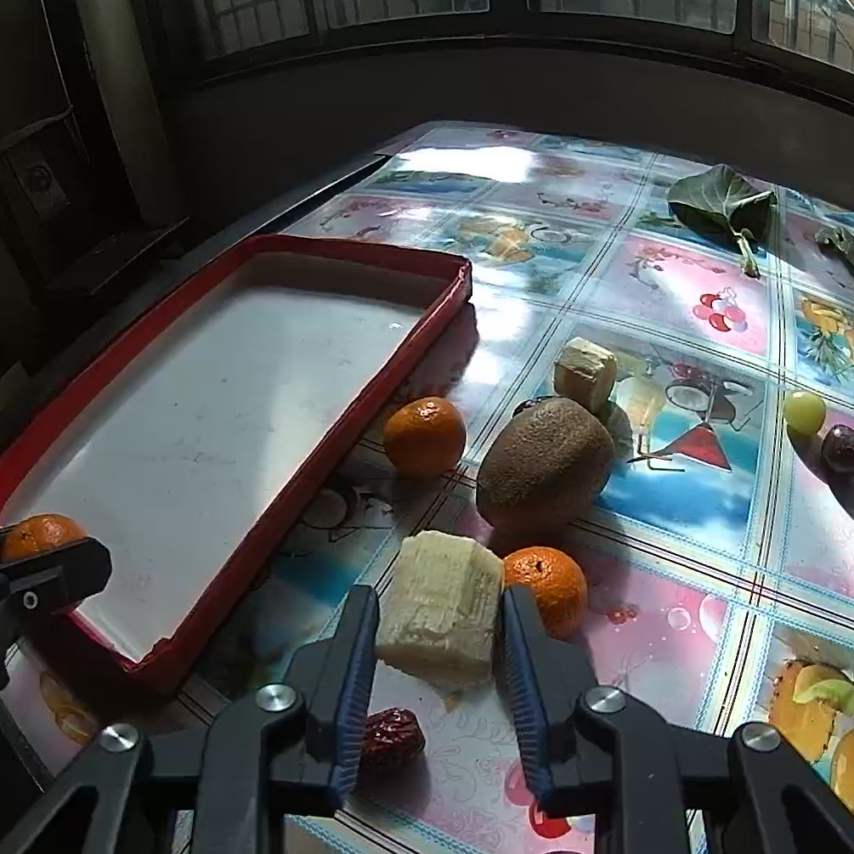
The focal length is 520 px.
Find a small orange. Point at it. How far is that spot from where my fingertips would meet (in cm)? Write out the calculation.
Where the fingertips would meet: pixel (440, 615), depth ~ 12.9 cm
Small orange: pixel (423, 436), depth ~ 21.5 cm
Ahead = object depth - fingertip depth = 21.5 - 12.9 = 8.6 cm
Right of the fingertips ~ -0.6 cm
Down from the fingertips ~ -5.1 cm
Total distance = sqrt(ahead**2 + right**2 + down**2) = sqrt(8.6**2 + (-0.6)**2 + (-5.1)**2) = 10.0 cm
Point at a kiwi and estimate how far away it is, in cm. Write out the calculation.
Pixel: (545, 464)
Opposite edges: (489, 525), (596, 418)
Apparent size = sqrt((596 - 489)**2 + (525 - 418)**2) = 151 px
True size ~ 5.9 cm
Depth = focal length * true size / apparent size = 520 * 5.9 / 151 = 20.3 cm
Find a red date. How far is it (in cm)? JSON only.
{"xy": [392, 740], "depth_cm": 14.8}
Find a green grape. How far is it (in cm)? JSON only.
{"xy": [804, 410], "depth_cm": 21.9}
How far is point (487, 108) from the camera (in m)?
1.11
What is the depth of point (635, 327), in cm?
29.2
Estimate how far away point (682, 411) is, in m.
0.25
